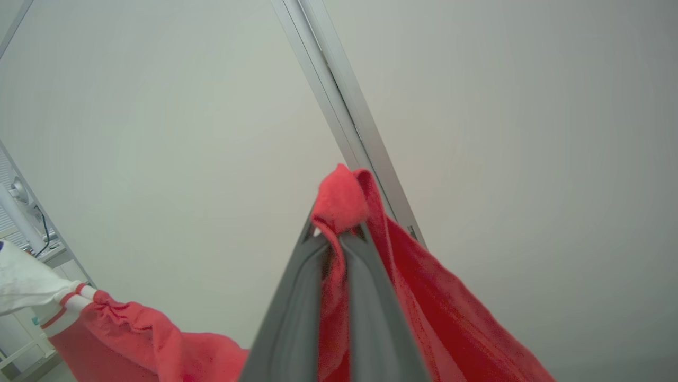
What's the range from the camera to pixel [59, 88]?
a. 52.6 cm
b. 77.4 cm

a. 52.6 cm

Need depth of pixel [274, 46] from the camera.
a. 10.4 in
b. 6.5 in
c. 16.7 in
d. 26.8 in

c. 16.7 in

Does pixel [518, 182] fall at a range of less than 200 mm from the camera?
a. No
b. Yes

a. No

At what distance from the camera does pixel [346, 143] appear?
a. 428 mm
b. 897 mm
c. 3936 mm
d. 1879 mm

a. 428 mm

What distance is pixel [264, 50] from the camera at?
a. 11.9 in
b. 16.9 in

b. 16.9 in

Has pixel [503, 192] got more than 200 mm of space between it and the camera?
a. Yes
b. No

a. Yes

